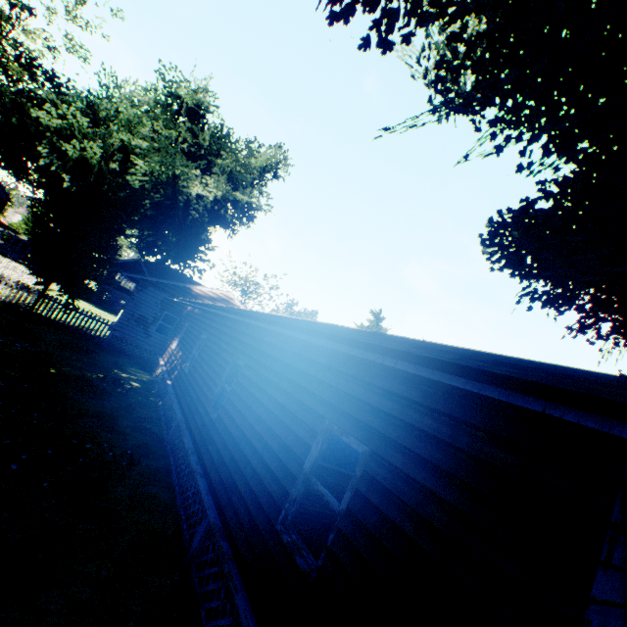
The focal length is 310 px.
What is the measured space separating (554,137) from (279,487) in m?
9.94

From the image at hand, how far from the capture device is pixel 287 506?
438 centimetres

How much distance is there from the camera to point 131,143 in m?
33.0

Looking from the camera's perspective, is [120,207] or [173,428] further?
[120,207]

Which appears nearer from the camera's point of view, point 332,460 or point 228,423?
point 228,423

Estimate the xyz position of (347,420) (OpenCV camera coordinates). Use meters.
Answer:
(0.46, 1.47, 4.30)

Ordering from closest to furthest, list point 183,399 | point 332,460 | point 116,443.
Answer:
1. point 116,443
2. point 183,399
3. point 332,460

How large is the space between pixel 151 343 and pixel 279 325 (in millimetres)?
18954

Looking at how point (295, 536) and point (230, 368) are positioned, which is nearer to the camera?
point (295, 536)

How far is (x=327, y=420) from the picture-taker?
4.59 m

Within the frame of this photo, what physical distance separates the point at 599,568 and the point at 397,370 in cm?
171

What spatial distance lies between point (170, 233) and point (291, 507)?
125ft

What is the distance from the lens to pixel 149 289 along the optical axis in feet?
66.0

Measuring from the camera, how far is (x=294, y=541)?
159 inches

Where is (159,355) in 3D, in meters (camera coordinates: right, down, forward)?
(-10.21, 2.75, 20.73)

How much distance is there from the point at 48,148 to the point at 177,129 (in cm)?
1278

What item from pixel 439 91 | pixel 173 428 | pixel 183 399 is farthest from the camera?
pixel 183 399

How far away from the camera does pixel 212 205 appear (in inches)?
1414

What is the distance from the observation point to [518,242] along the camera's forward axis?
15539 mm

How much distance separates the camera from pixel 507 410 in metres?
2.64

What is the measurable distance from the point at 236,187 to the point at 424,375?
39.9m

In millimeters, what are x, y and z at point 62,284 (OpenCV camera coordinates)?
(-11259, -1295, 14047)

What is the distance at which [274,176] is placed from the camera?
128 ft
